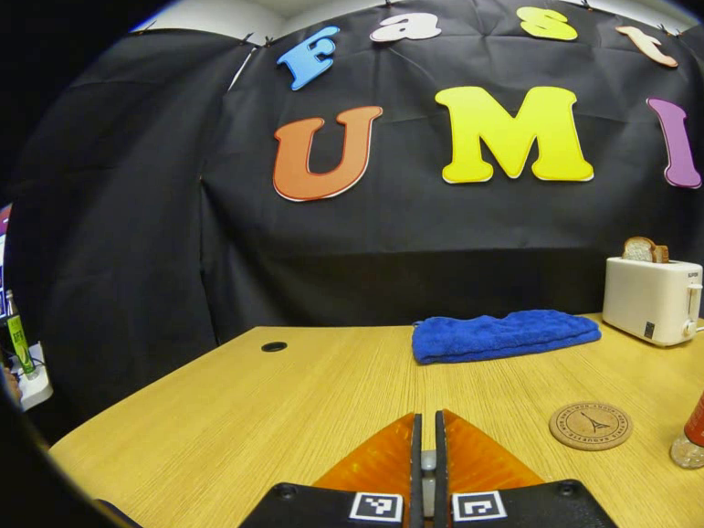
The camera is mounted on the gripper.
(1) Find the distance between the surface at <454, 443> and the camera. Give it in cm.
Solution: 9.4 centimeters
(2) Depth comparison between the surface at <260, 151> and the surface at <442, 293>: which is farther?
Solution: the surface at <260, 151>
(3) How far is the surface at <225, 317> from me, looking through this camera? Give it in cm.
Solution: 79.6 centimeters
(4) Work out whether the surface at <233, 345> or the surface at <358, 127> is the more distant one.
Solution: the surface at <358, 127>
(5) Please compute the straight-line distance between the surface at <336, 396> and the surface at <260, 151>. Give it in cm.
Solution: 74.9 centimeters
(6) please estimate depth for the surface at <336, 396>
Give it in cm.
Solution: 33.6 centimeters
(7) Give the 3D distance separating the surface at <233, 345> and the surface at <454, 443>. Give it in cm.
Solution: 58.1 centimeters
